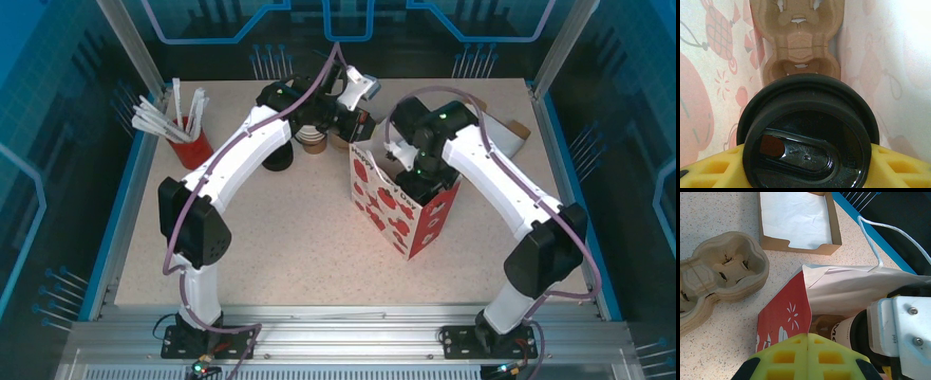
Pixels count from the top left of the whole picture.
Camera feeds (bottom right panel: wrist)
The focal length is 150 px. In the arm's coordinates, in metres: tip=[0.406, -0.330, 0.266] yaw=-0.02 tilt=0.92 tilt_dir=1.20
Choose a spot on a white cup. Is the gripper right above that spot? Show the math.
White cup: pixel (844, 329)
Spot straight below the gripper: (758, 343)
Offset right in the picture ~ 0.110 m
Offset up in the picture ~ 0.021 m
Picture right, in the arm's axes = (cos(yaw), sin(yaw)) = (cos(-0.02), sin(-0.02)) = (1.000, -0.020)
Picture up, in the arm's axes = (-sin(yaw), cos(yaw)) = (0.020, 1.000)
Move = offset right * picture right + offset up * picture up = 0.110 * (1.000, -0.020) + 0.021 * (0.020, 1.000) = (0.110, 0.019) m
Goal = tip + move = (0.406, -0.330) + (0.110, 0.019) = (0.516, -0.311) m
Length of the move = sqrt(0.110**2 + 0.019**2) = 0.112 m
Lined up (within 0.02 m)? 0.112 >= 0.02, so no
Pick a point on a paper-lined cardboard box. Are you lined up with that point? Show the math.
Paper-lined cardboard box: pixel (797, 245)
Spot straight below the gripper: (758, 343)
Offset right in the picture ~ 0.069 m
Offset up in the picture ~ 0.242 m
Picture right, in the arm's axes = (cos(yaw), sin(yaw)) = (cos(-0.02), sin(-0.02)) = (1.000, -0.020)
Picture up, in the arm's axes = (-sin(yaw), cos(yaw)) = (0.020, 1.000)
Move = offset right * picture right + offset up * picture up = 0.069 * (1.000, -0.020) + 0.242 * (0.020, 1.000) = (0.074, 0.241) m
Goal = tip + move = (0.406, -0.330) + (0.074, 0.241) = (0.480, -0.089) m
Length of the move = sqrt(0.074**2 + 0.241**2) = 0.252 m
Lined up (within 0.02 m)? 0.252 >= 0.02, so no
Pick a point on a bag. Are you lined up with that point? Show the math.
Bag: pixel (786, 313)
Spot straight below the gripper: (758, 343)
Offset right in the picture ~ -0.003 m
Offset up in the picture ~ 0.024 m
Picture right, in the arm's axes = (cos(yaw), sin(yaw)) = (cos(-0.02), sin(-0.02)) = (1.000, -0.020)
Picture up, in the arm's axes = (-sin(yaw), cos(yaw)) = (0.020, 1.000)
Move = offset right * picture right + offset up * picture up = -0.003 * (1.000, -0.020) + 0.024 * (0.020, 1.000) = (-0.003, 0.024) m
Goal = tip + move = (0.406, -0.330) + (-0.003, 0.024) = (0.403, -0.306) m
Length of the move = sqrt((-0.003)**2 + 0.024**2) = 0.024 m
Lined up (within 0.02 m)? 0.024 >= 0.02, so no
